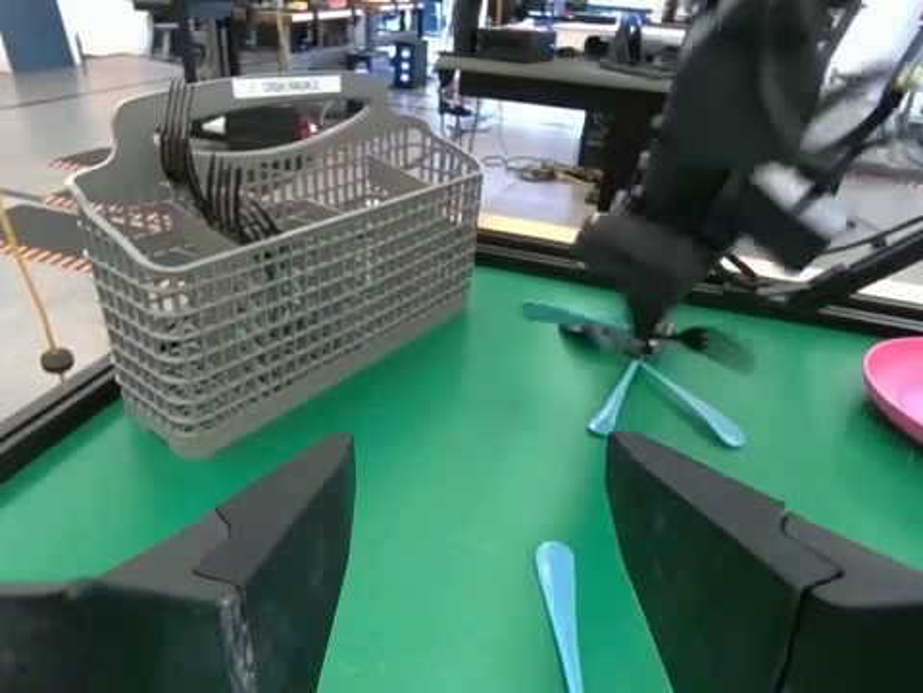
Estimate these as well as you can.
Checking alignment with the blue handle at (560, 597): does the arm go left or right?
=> right
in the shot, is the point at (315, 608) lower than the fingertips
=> Yes.
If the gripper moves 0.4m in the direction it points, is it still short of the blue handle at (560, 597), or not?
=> No.
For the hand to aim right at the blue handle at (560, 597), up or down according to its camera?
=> down
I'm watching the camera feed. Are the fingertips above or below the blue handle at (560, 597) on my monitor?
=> Above.
